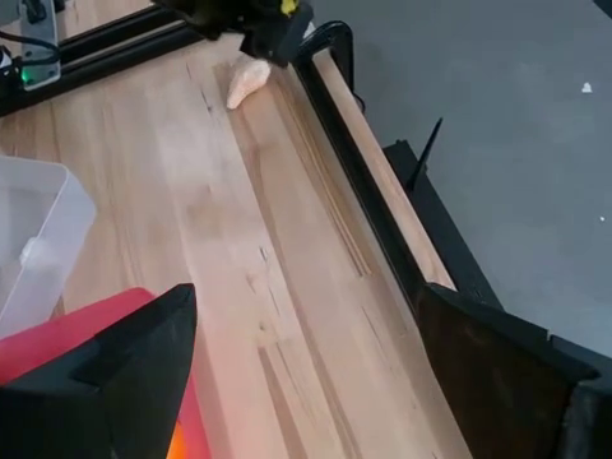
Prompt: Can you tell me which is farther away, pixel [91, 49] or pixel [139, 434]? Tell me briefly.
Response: Pixel [91, 49] is further away.

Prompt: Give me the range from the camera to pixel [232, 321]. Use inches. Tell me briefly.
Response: Maybe 15.1 inches.

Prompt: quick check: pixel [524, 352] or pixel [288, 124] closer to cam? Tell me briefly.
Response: Pixel [524, 352] is the nearer one.

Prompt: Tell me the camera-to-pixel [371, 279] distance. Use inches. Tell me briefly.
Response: Close to 15.3 inches.

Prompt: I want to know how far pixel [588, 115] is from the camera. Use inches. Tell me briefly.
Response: Around 59.8 inches.

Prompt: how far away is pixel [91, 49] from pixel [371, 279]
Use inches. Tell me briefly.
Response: It comes to 19.1 inches.

